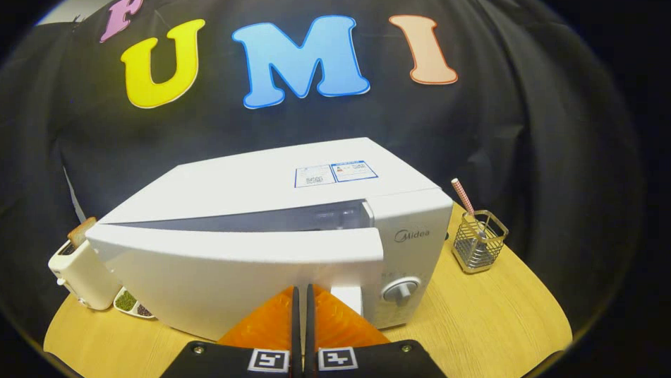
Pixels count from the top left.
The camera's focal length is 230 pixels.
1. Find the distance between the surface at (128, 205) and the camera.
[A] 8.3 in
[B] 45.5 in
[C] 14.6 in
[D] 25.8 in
A
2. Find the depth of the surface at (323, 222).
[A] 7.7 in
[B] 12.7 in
A
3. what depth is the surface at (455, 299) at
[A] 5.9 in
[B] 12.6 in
B
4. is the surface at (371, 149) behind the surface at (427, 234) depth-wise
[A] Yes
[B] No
A
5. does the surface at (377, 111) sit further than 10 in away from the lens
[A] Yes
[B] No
A
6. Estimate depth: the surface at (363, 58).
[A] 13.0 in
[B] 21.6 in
B
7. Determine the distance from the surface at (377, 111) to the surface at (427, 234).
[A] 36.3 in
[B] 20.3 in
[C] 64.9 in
B
